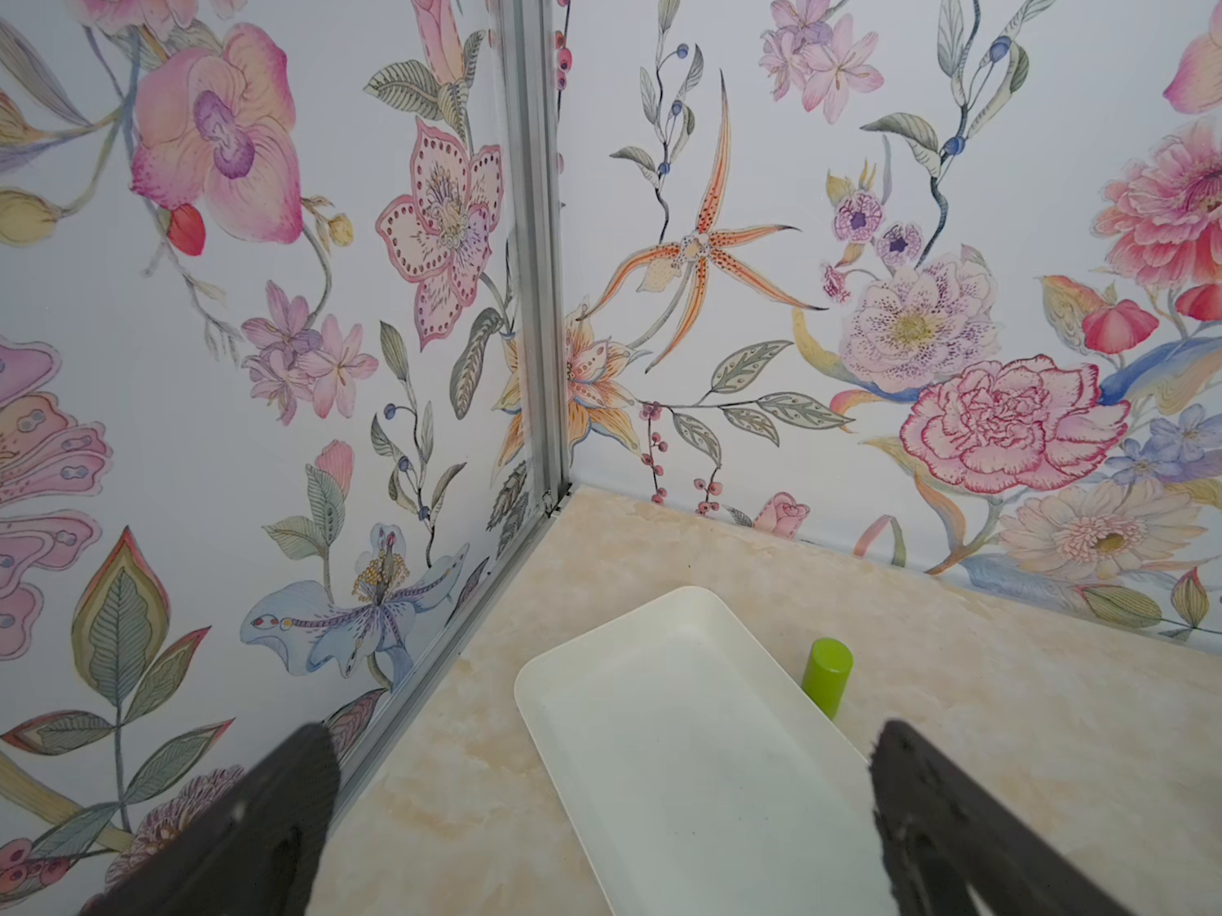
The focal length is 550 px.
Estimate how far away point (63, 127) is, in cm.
21.8
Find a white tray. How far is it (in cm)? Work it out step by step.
Pixel: (708, 777)
Edge pixels: (588, 859), (846, 740)
Size in pixels = √((846 − 588)² + (859 − 740)²) = 284 px
Physical size ≈ 18.6 cm
Distance = focal length × physical size ÷ size in pixels = 550 × 18.6 ÷ 284 = 36.0 cm
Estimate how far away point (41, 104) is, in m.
0.211
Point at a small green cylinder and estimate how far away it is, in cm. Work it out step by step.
Pixel: (828, 668)
Edge pixels: (816, 704), (837, 640)
Size in pixels = √((837 − 816)² + (704 − 640)²) = 67 px
Physical size ≈ 4.8 cm
Distance = focal length × physical size ÷ size in pixels = 550 × 4.8 ÷ 67 = 39.4 cm
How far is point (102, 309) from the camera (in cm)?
24.2
